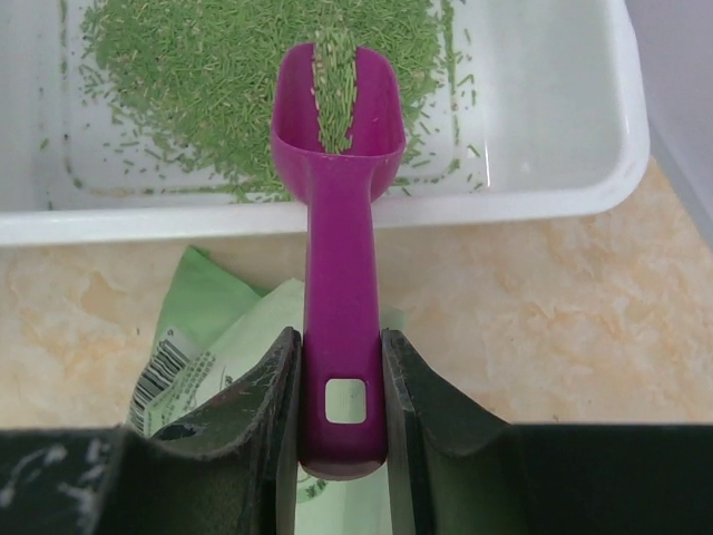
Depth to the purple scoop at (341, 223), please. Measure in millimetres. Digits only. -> 163
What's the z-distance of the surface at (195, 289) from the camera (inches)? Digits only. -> 13.3
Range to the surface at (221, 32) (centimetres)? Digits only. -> 38.1
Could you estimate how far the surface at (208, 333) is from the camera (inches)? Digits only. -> 12.4
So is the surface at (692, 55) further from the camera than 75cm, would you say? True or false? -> false
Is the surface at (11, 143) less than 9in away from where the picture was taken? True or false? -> false
